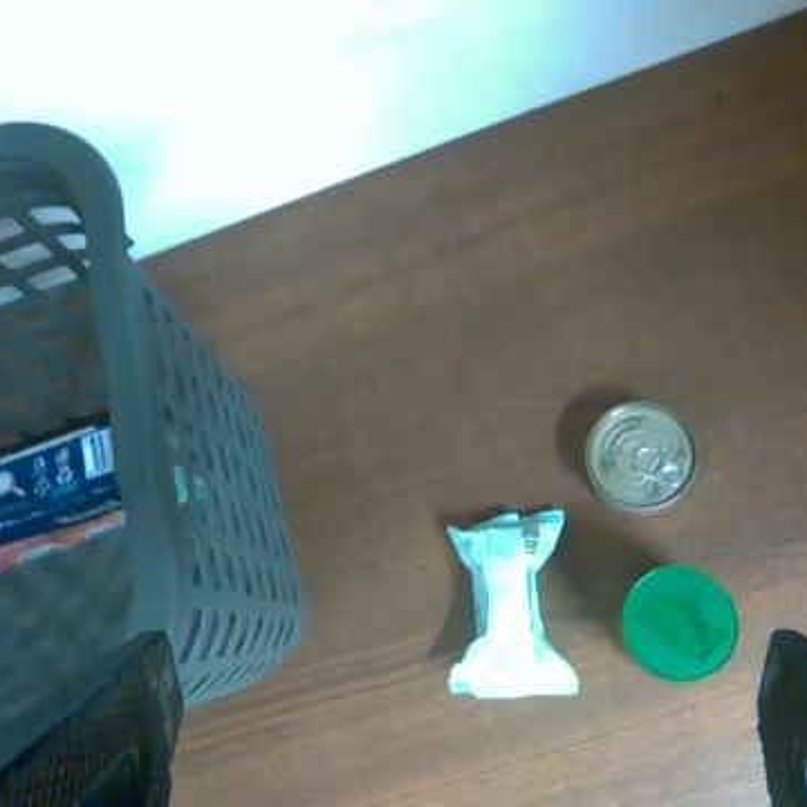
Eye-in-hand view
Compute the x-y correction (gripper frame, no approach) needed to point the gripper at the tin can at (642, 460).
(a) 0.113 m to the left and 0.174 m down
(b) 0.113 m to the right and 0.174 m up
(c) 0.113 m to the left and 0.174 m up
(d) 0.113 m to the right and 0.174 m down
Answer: d
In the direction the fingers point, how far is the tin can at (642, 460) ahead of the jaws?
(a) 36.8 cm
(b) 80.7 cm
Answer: a
